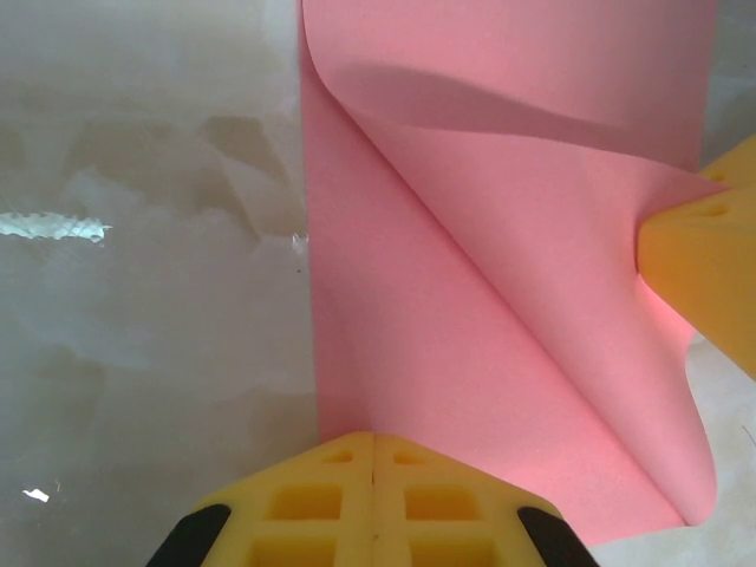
**Tell me how much farther the gripper must advance to line up with the pink paper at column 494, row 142. Tell me briefly.**
2.6 cm in the pointing direction.

**Operator question: how far should I jog the arm left/right and up/down to center on the pink paper? Answer in a sentence.**
That's 2.3 cm right and 5.7 cm up.

